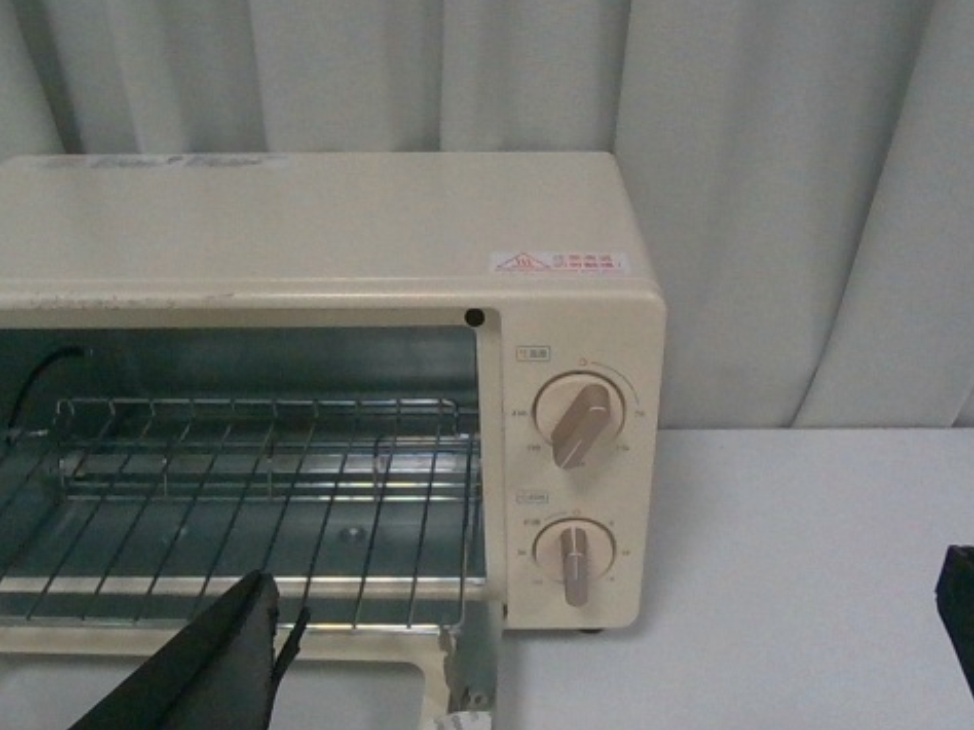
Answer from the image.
Question: How far must I push the gripper forward so the fingertips line up with the oven @ (360, 377)?
Answer: 36.5 cm

Question: Work out how far left or right the oven @ (360, 377) is from the claw.
Answer: left by 10.2 cm

